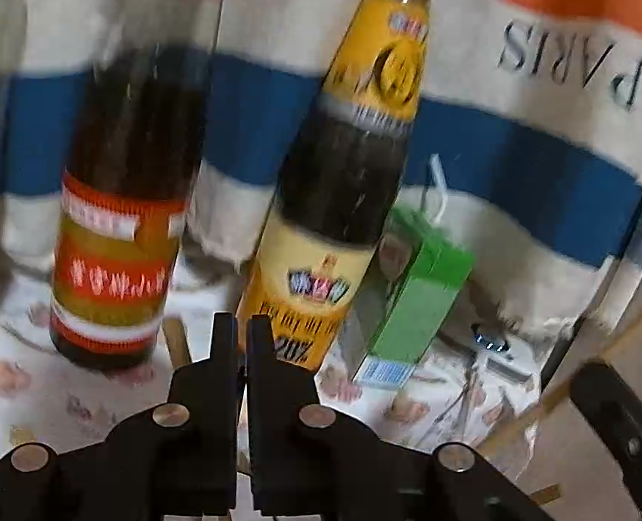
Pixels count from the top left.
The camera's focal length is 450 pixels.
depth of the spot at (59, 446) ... 19 cm
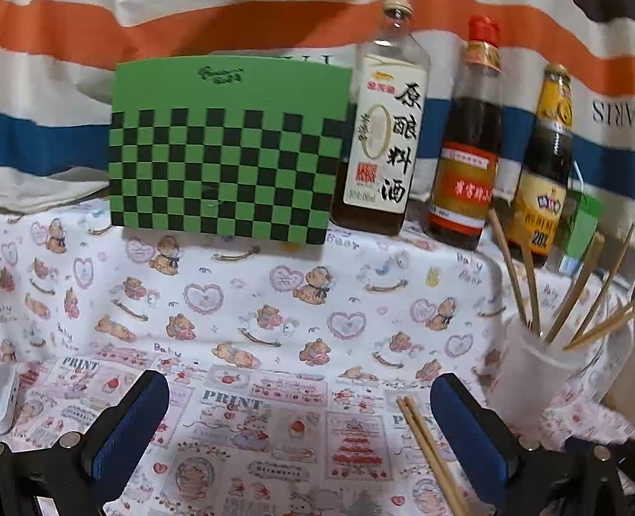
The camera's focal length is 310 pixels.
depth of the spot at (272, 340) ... 28 cm
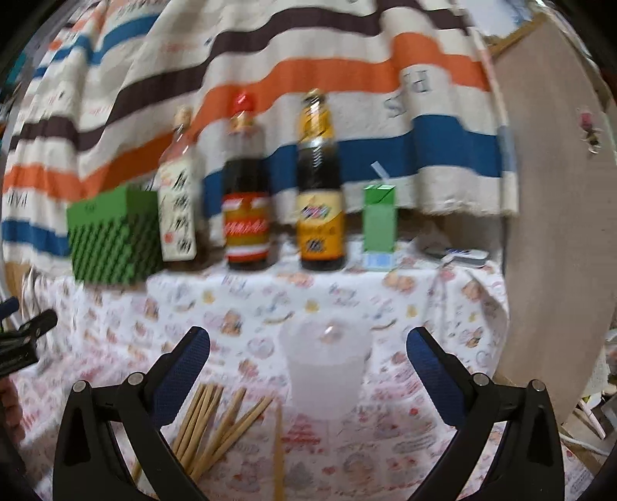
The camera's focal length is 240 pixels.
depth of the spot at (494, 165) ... 23 cm
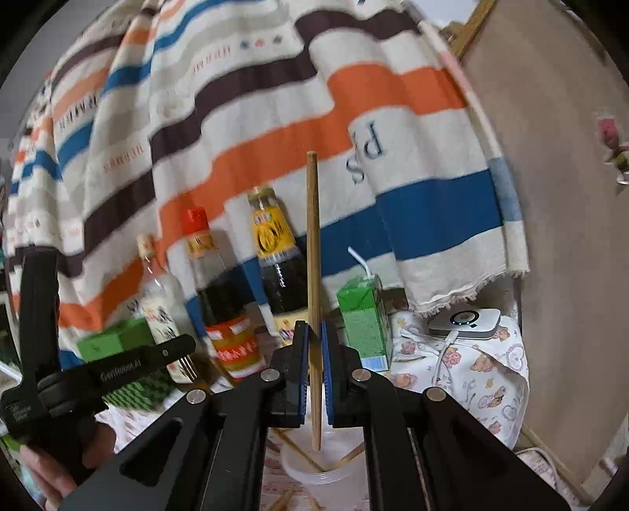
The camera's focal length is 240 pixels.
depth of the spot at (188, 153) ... 31 cm
